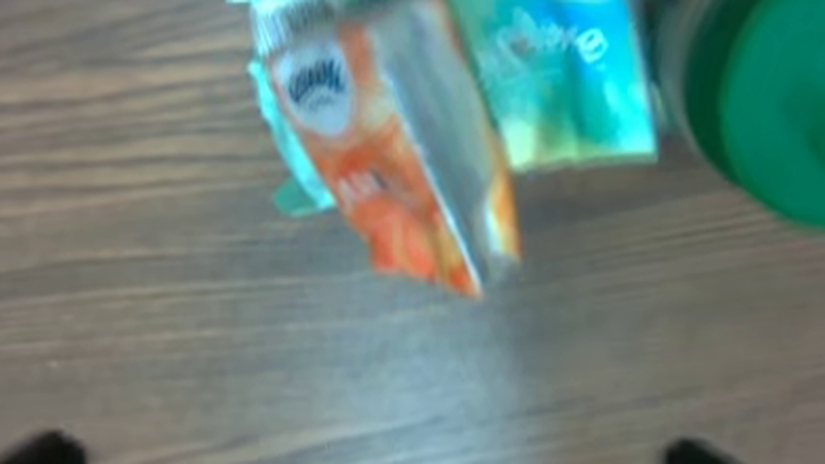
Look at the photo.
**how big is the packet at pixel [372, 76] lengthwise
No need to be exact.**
72 mm

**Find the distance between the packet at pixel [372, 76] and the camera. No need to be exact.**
151 mm

